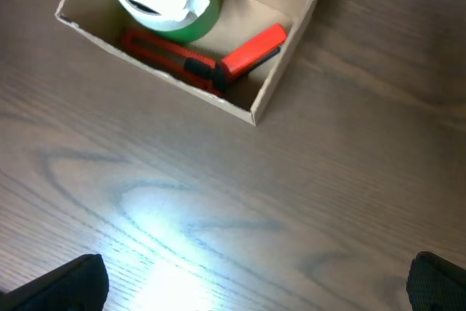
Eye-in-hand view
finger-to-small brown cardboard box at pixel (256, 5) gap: 0.342 m
